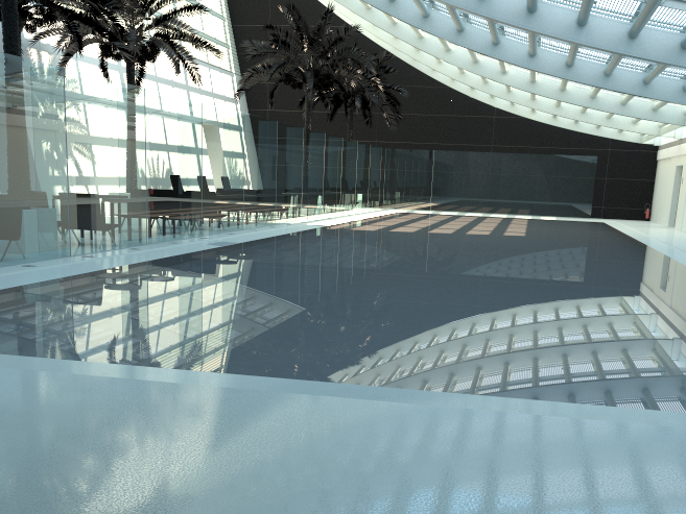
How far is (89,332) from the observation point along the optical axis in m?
7.75

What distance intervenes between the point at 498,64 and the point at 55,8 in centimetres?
1490

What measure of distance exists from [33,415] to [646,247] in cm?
2030

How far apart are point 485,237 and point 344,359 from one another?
17840mm

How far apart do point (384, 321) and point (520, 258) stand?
937 cm

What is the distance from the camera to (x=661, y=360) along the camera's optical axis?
7559 millimetres

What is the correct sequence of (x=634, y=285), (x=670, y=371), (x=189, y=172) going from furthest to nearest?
(x=189, y=172) → (x=634, y=285) → (x=670, y=371)

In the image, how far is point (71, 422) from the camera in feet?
15.5

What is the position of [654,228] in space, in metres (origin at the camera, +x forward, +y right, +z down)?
(33.43, 11.15, -0.96)

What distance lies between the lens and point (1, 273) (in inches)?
445

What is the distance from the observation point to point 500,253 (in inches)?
738

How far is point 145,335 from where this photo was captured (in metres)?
7.71

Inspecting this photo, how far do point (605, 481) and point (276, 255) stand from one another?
40.0 feet

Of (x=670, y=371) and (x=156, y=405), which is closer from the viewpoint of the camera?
(x=156, y=405)

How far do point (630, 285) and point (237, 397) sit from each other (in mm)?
9524

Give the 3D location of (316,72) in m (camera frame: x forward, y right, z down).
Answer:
(32.14, -0.88, -6.04)

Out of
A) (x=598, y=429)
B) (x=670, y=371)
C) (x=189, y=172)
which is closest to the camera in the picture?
(x=598, y=429)

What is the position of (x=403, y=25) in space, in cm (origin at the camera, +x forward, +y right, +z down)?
(3074, 192, -719)

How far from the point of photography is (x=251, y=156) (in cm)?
2255

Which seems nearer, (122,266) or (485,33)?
(122,266)

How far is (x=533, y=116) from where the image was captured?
4197 centimetres

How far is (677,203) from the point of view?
35.8 meters

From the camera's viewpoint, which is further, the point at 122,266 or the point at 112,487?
the point at 122,266
